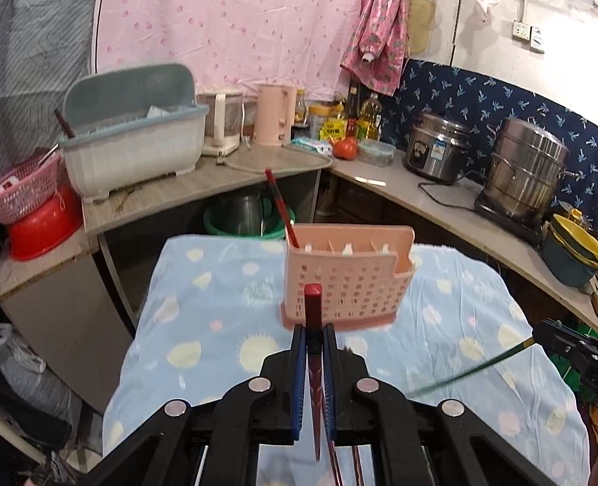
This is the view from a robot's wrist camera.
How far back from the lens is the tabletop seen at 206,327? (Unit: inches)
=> 14.7 inches, roughly.
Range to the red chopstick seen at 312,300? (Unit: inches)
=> The red chopstick seen at 312,300 sits about 4.3 inches away.
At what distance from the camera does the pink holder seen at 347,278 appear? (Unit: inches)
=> The depth is 13.6 inches.
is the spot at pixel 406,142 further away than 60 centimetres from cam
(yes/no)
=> yes
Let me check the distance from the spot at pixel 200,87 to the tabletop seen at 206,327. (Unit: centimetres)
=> Around 81.5 centimetres, point to point.
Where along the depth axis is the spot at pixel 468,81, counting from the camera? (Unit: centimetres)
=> Roughly 90.7 centimetres from the viewpoint.
